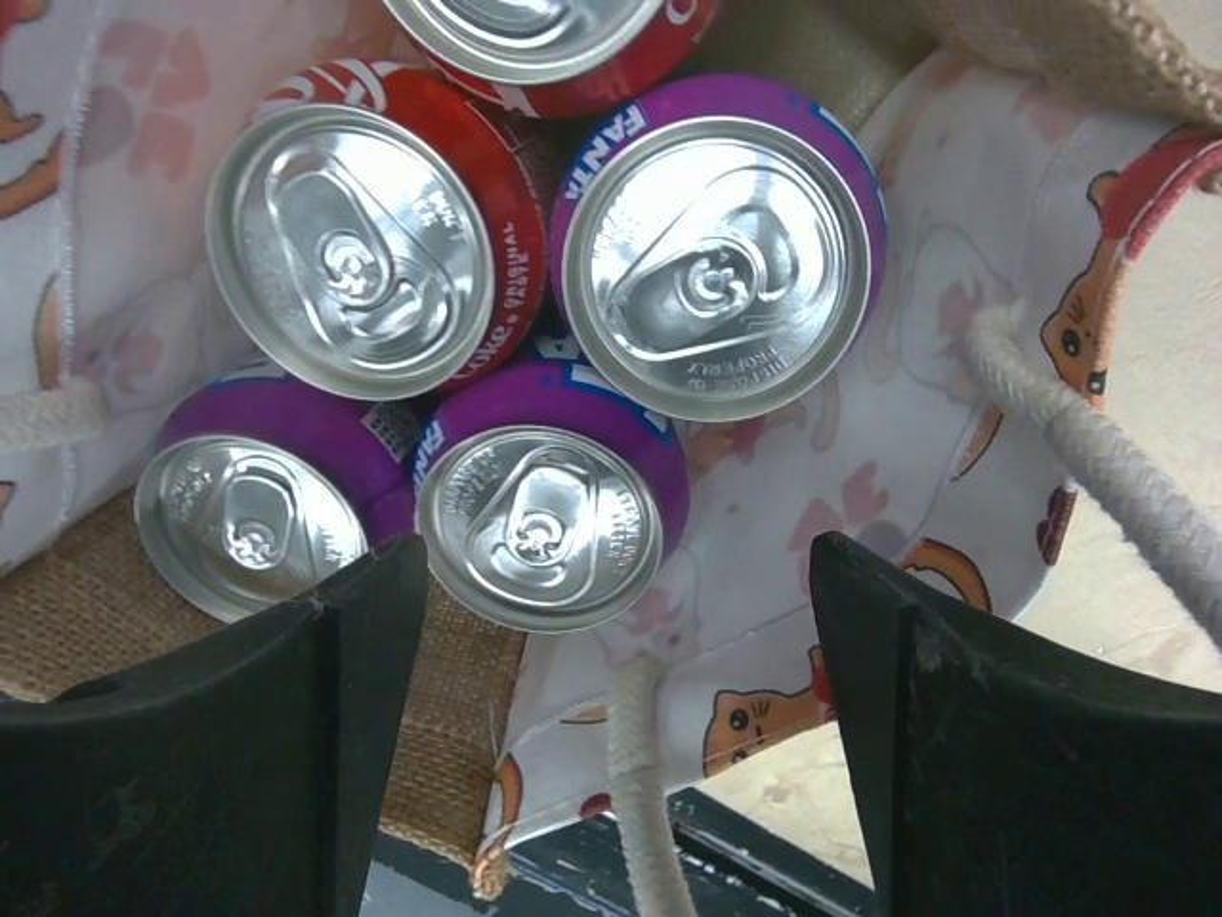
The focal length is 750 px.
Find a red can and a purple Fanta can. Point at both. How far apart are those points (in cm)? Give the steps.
Red can: pixel (478, 228), depth ≈ 13.2 cm
Purple Fanta can: pixel (718, 220), depth ≈ 12.8 cm
Offset in the image plane ≈ 4.2 cm
Depth offset = 13.2 - 12.8 = 0.4 cm
Total distance = √(offset in the image plane² + depth offset²) = √(4.2² + 0.4²) = 4.2 cm
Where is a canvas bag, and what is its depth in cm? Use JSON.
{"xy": [62, 640], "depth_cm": 15.5}
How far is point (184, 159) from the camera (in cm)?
14.2
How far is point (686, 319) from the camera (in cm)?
13.6
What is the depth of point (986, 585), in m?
0.136
